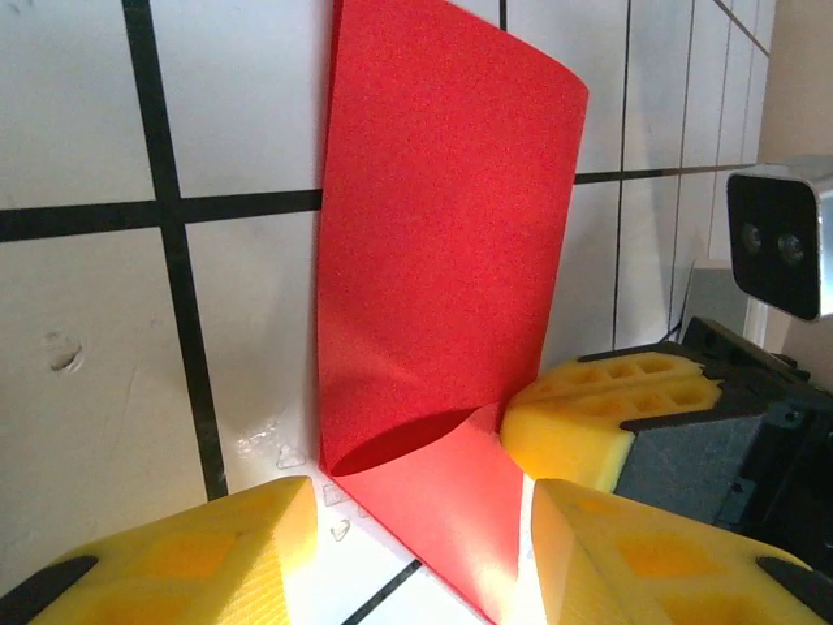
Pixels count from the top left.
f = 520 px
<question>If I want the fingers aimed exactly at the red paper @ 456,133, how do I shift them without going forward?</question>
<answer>0.9 cm to the right, 5.6 cm up.</answer>
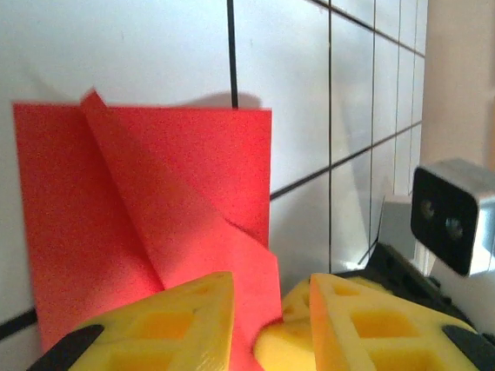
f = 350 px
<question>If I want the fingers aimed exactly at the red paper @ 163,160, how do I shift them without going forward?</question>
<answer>3.3 cm to the left, 2.6 cm up.</answer>
